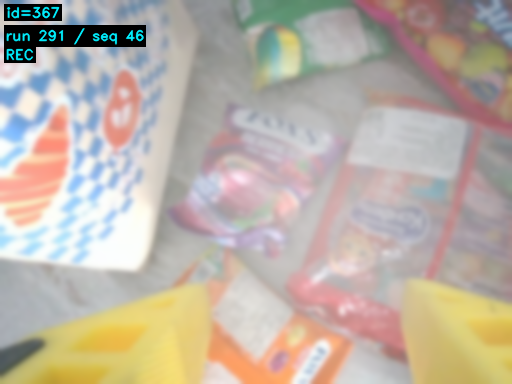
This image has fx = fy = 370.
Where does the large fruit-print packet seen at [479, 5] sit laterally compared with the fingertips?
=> 171 millimetres right.
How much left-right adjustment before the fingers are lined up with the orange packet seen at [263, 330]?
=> 32 millimetres left.
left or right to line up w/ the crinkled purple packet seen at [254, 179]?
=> Left.
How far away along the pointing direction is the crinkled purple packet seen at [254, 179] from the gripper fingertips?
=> 221 millimetres.
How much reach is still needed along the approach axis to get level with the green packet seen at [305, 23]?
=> 343 millimetres.
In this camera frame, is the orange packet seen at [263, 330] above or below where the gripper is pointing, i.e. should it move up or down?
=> Down.
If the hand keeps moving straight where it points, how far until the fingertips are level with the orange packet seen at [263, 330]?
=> 144 millimetres.
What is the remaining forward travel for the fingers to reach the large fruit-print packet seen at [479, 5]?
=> 312 millimetres.
